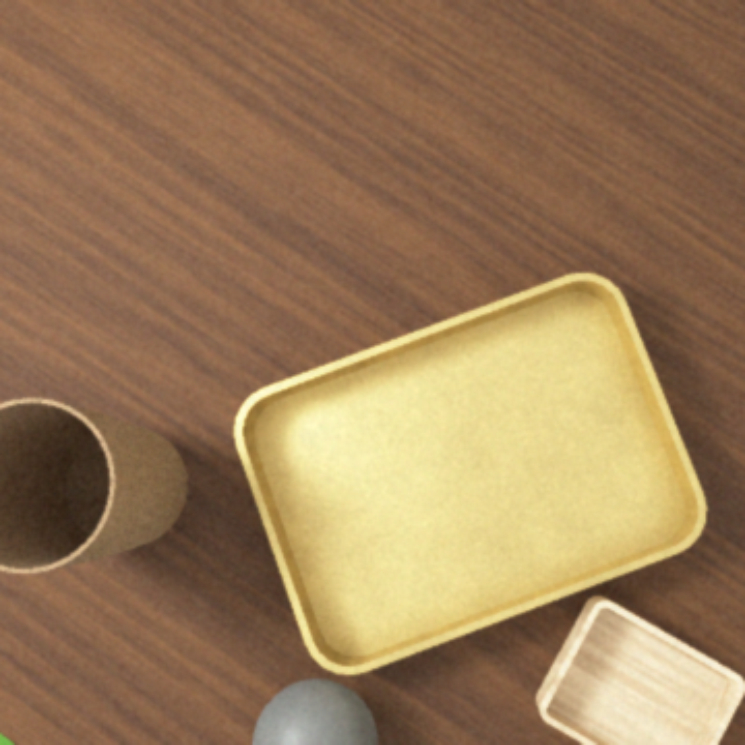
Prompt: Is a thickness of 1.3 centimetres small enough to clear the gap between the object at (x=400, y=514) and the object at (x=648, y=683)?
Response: no

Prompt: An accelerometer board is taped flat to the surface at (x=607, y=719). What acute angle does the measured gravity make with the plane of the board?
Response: 90°

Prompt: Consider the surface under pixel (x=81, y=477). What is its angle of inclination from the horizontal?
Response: 0°

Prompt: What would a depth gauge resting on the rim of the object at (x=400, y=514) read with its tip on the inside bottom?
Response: 2.4 centimetres

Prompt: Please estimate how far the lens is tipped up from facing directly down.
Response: 8°

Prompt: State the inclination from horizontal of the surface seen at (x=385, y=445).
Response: 0°

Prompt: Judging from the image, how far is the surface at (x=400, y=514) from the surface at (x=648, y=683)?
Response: 12.7 centimetres

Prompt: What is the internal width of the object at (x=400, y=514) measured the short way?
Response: 11.6 centimetres

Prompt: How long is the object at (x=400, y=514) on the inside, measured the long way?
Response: 16.6 centimetres

